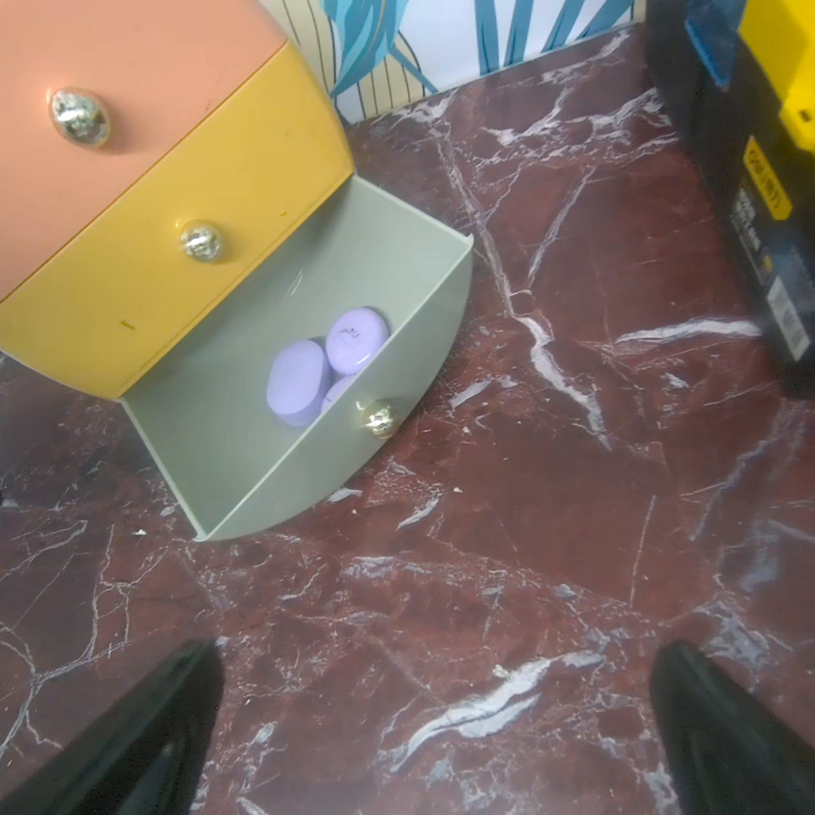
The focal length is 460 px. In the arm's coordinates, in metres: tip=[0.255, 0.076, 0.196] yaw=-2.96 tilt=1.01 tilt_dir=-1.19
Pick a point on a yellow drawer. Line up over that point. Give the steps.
Yellow drawer: pixel (115, 298)
Spot straight below the gripper: (533, 674)
Error right in the image ≈ -0.201 m
Error up in the image ≈ 0.169 m
Image right, in the arm's axes = (cos(yaw), sin(yaw)) = (cos(-2.96), sin(-2.96)) = (-0.984, -0.181)
Image up, in the arm's axes = (-sin(yaw), cos(yaw)) = (0.181, -0.984)
Move = error right * image right + error up * image up = -0.201 * (-0.984, -0.181) + 0.169 * (0.181, -0.984) = (0.228, -0.130) m
New position = tip + move = (0.255, 0.076) + (0.228, -0.130) = (0.483, -0.054) m
Length of the move = sqrt(0.228^2 + (-0.130)^2) = 0.262 m
Lined up already (within 0.02 m)? 0.262 >= 0.02, so no
